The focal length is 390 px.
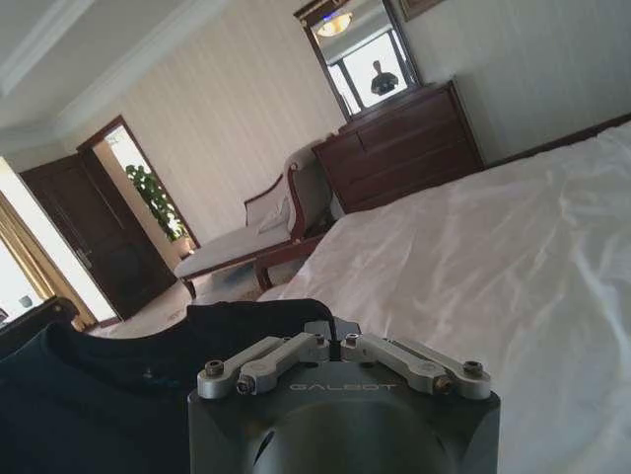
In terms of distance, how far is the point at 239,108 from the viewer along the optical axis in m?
3.642

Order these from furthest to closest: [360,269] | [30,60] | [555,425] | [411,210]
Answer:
[30,60]
[411,210]
[360,269]
[555,425]

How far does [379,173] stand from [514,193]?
1.898m

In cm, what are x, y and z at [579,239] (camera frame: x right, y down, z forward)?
(54.8, -0.2, 77.9)

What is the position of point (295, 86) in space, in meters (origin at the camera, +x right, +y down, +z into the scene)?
(-0.132, -1.349, 3.371)

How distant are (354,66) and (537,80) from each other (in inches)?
53.33

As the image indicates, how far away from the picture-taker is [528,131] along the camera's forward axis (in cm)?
291.3

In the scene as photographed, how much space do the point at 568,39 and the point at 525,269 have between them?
2.666 meters

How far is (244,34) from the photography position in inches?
130.69

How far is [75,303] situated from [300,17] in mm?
3977

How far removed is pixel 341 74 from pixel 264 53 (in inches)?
28.40

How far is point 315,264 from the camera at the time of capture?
4.301ft

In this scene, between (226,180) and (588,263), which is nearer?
(588,263)

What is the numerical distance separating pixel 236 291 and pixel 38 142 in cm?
293.2

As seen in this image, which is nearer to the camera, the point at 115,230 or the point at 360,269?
the point at 360,269

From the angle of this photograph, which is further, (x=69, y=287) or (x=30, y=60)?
(x=69, y=287)

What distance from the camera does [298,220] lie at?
10.196 ft

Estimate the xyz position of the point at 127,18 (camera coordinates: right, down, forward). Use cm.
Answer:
(-147.0, -178.9, 307.8)

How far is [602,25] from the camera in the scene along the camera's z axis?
250.6 cm

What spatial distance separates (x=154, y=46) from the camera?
364.9cm

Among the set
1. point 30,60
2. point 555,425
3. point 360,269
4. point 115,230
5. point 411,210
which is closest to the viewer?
point 555,425

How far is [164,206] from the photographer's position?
495.4 cm

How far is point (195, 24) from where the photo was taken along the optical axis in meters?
3.430
